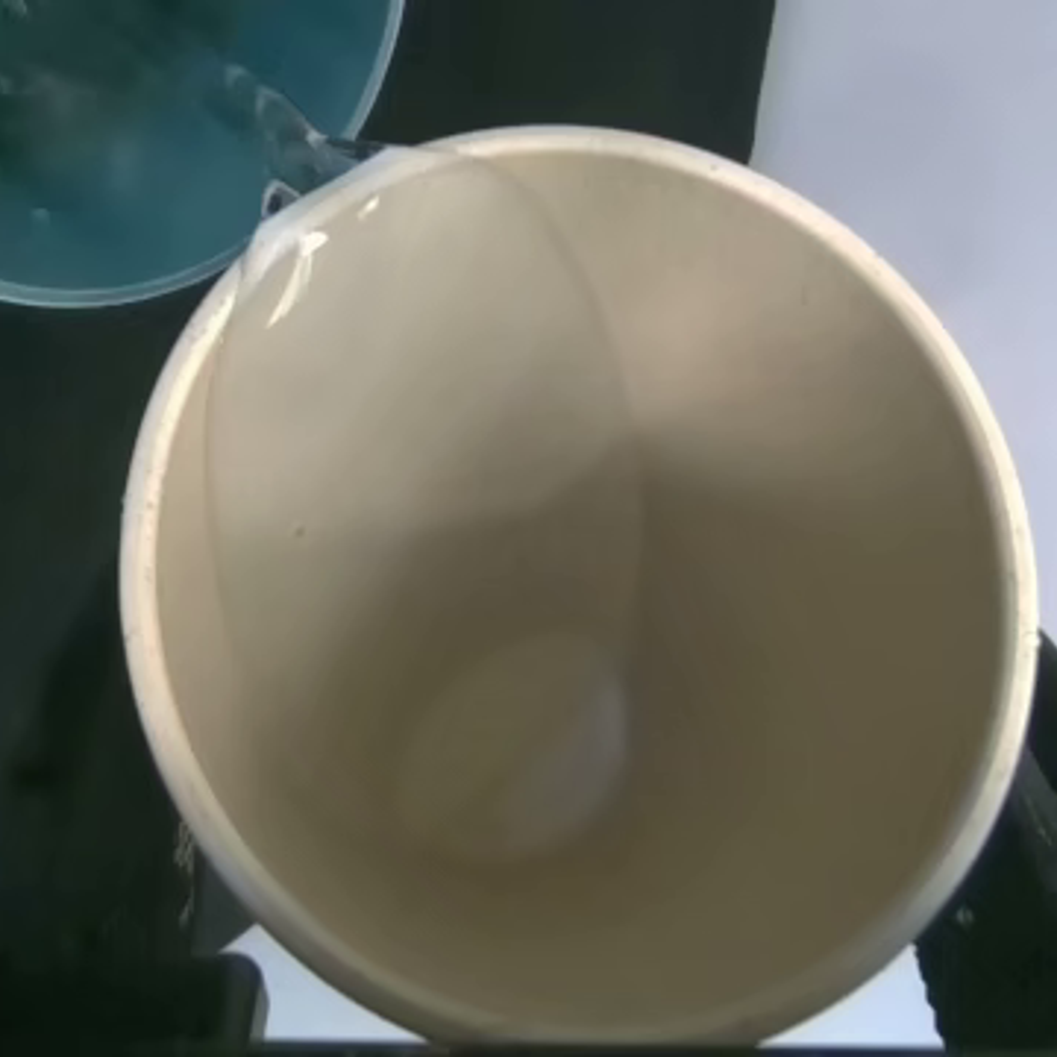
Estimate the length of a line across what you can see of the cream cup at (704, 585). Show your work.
Actual size ~ 7.1 cm
Endpoints: (121, 585), (1034, 585)
Size in pixels = 1034 - 121 = 913 px
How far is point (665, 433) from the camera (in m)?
0.11
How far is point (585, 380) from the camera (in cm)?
10.9
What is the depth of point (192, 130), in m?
0.14
